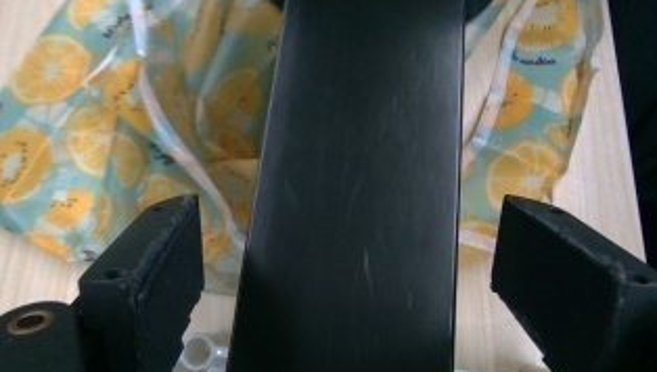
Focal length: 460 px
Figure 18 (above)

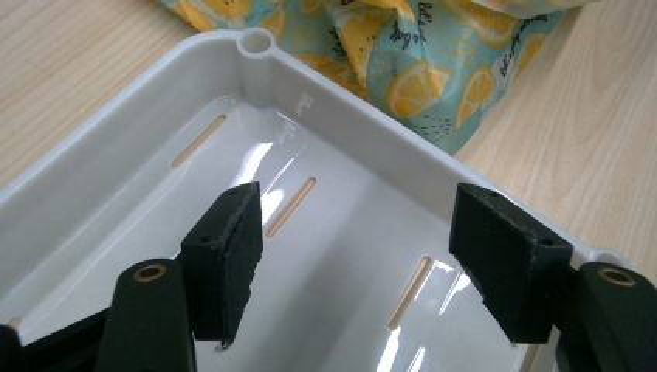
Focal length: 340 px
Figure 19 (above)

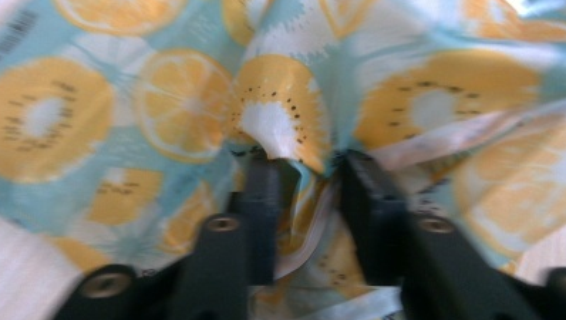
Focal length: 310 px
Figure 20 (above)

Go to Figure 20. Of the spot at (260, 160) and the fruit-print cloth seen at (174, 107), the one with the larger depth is the fruit-print cloth seen at (174, 107).
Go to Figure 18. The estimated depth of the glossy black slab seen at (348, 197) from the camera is 9 cm.
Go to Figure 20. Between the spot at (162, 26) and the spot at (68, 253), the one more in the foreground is the spot at (68, 253).
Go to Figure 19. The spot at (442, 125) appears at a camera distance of 13 cm.
